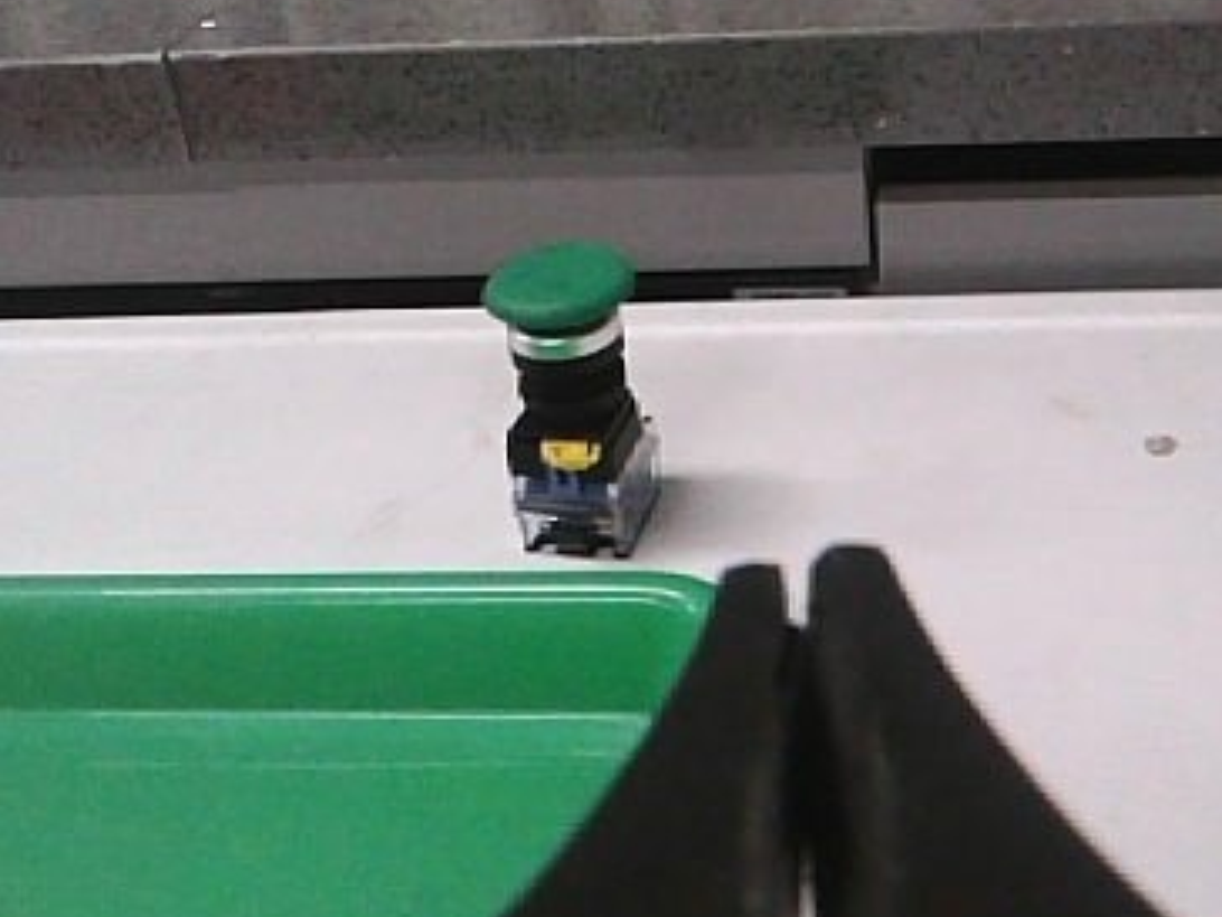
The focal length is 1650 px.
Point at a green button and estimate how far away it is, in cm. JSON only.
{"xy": [548, 287], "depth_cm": 41.7}
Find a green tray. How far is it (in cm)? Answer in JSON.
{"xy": [55, 821], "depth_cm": 36.6}
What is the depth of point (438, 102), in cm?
53.3
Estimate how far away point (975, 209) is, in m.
0.55
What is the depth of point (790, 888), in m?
0.08
